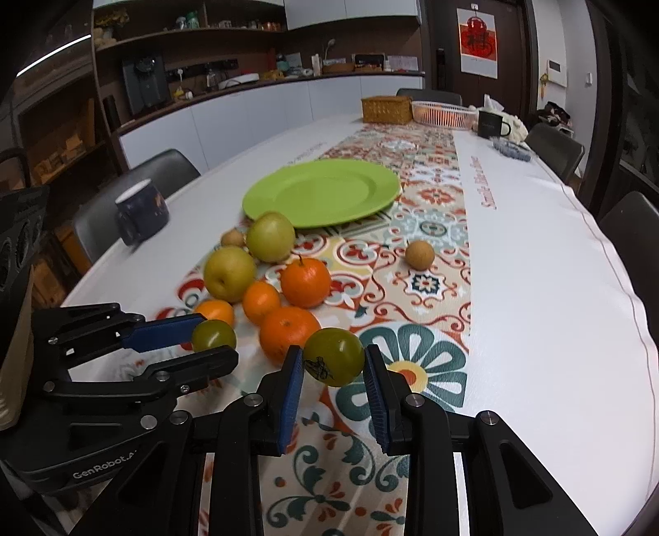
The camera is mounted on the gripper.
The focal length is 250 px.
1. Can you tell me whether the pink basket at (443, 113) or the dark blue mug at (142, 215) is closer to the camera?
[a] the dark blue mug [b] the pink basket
a
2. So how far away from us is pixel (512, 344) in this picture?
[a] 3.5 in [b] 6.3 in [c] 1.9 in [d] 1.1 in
b
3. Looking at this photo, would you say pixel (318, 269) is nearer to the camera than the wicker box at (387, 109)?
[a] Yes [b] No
a
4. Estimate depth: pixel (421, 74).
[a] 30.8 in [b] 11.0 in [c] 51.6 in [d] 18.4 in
c
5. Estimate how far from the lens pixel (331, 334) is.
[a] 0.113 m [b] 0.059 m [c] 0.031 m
a
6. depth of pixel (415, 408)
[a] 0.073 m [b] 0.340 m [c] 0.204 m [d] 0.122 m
a
